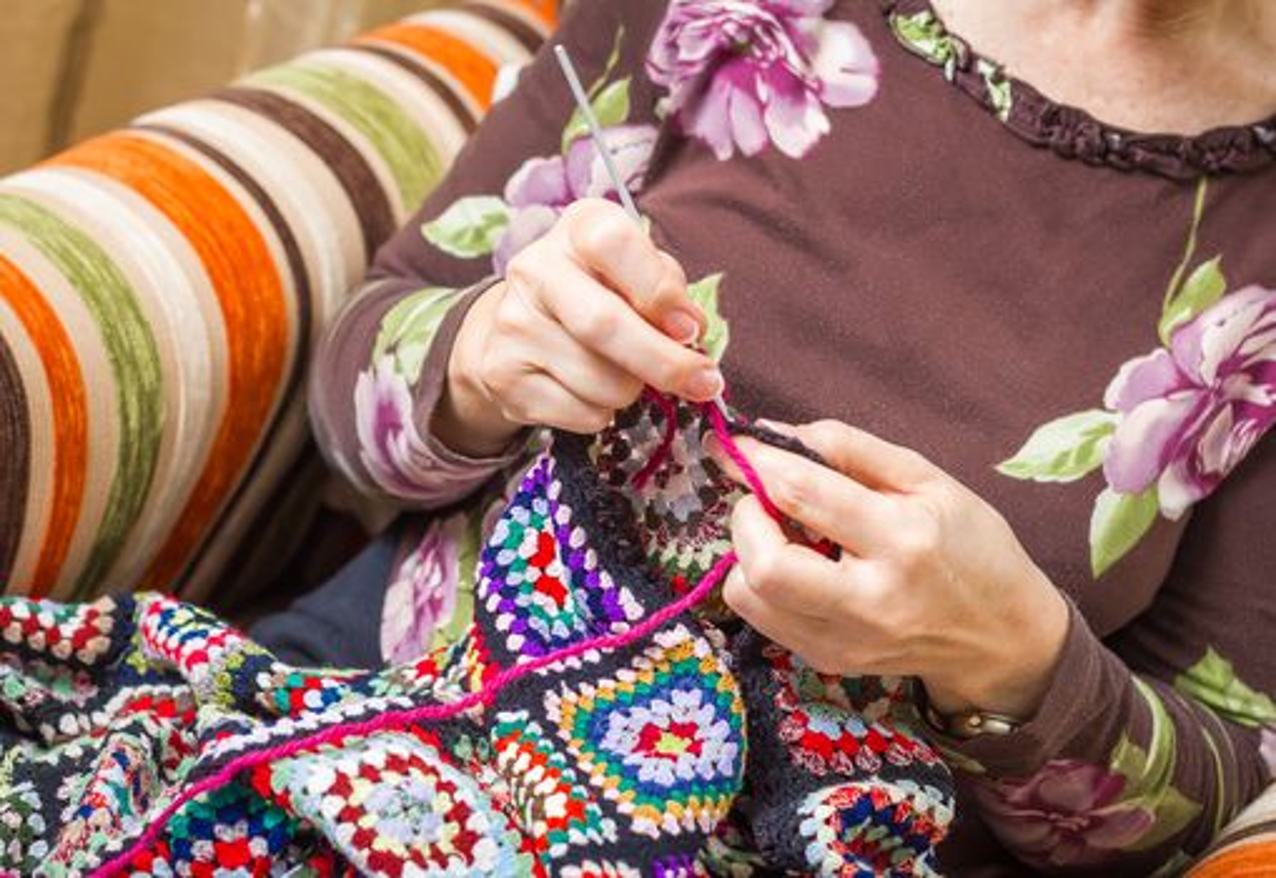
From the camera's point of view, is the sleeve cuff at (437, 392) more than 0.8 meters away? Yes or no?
yes
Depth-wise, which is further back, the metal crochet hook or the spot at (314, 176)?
the spot at (314, 176)
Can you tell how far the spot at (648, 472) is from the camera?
1.19 meters
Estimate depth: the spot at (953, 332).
1.28 meters
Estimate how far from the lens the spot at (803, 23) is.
1.33 meters
